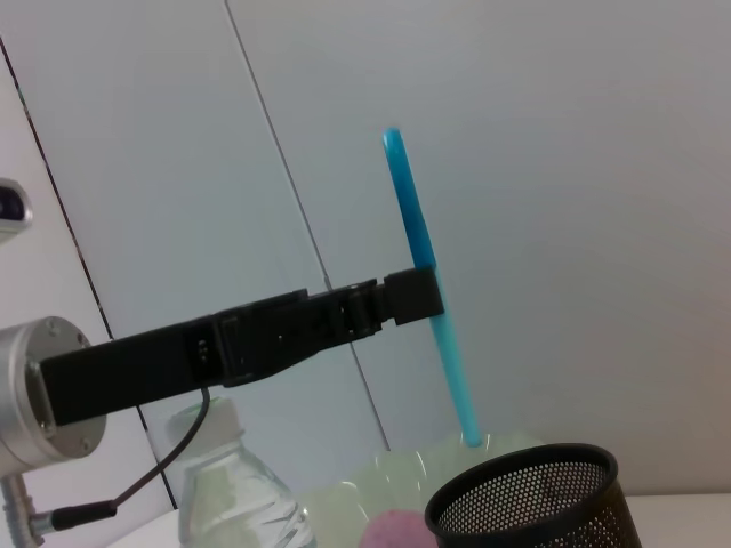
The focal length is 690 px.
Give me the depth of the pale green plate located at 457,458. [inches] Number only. 21.5
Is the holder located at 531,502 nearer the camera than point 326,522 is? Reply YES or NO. YES
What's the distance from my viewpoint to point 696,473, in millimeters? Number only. 455
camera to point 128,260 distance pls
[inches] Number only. 31.6
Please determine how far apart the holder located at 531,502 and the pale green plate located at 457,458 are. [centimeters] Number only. 22.1
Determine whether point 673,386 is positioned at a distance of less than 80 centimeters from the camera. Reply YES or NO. YES
